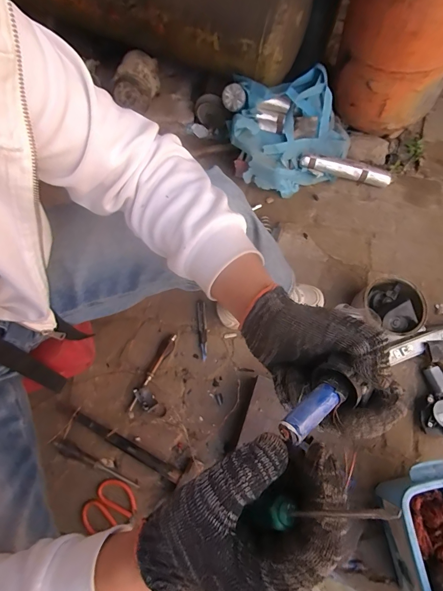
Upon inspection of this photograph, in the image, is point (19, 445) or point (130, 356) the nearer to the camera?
point (19, 445)

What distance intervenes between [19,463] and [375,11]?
1.095 m

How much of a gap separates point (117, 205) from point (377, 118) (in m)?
0.927

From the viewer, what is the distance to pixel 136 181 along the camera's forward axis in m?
0.321

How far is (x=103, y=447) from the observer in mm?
732

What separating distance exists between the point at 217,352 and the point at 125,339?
23.9 cm

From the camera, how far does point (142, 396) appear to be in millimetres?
754

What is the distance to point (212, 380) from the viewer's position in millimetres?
785

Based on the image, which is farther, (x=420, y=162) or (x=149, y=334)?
(x=420, y=162)

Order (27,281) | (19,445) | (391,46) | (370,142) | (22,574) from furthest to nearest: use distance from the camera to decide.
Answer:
(370,142)
(391,46)
(19,445)
(27,281)
(22,574)

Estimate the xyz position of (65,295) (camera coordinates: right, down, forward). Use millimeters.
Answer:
(-231, 1, 484)

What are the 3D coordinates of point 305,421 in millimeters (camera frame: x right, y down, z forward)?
(50, 76, 189)

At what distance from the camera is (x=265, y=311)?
257mm

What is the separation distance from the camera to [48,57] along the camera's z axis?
246mm

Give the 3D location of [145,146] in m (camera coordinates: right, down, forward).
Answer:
(-0.070, -0.137, 0.311)

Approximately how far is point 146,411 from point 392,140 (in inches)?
42.83

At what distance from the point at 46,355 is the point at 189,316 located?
35.3 cm

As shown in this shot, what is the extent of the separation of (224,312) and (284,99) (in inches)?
25.65

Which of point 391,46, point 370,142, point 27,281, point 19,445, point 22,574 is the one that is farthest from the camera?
point 370,142

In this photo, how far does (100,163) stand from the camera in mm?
291

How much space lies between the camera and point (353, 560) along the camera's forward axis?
2.127 feet

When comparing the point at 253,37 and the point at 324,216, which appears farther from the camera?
the point at 324,216

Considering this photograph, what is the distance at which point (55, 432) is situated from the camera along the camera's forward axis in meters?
0.746
